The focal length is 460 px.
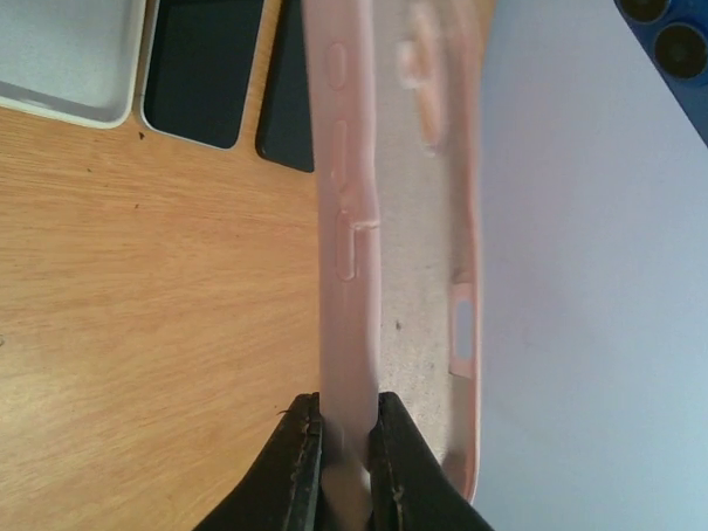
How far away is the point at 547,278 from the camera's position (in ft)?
2.305

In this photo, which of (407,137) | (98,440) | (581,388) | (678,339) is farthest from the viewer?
(581,388)

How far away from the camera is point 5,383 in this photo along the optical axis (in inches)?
8.03

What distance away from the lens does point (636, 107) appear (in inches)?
25.12

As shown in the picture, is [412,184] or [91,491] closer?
[412,184]

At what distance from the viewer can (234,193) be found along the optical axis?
30.3 cm

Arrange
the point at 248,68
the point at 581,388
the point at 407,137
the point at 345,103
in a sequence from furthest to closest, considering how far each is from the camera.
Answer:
1. the point at 581,388
2. the point at 248,68
3. the point at 407,137
4. the point at 345,103

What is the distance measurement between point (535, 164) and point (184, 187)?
0.584 m

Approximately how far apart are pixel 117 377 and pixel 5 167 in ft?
0.415

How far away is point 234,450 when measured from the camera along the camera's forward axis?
36.8 centimetres

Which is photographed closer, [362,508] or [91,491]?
[362,508]

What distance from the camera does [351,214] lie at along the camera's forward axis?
0.243 feet

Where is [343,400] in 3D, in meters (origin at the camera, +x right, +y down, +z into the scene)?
(-0.002, 0.023, 0.078)

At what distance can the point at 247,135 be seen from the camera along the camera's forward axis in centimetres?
30.0

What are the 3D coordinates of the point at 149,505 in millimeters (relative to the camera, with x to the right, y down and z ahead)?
(-135, 159, 299)

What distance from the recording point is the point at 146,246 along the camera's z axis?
0.829 feet

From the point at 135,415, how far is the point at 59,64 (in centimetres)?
19.5

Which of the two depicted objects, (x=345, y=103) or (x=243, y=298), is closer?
(x=345, y=103)

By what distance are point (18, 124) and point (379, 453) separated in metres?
0.204

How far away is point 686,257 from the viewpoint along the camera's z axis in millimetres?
622

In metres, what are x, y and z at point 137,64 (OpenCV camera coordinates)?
(-0.107, -0.099, 0.220)

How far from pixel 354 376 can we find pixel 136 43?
0.213 m

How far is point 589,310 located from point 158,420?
2.007 ft
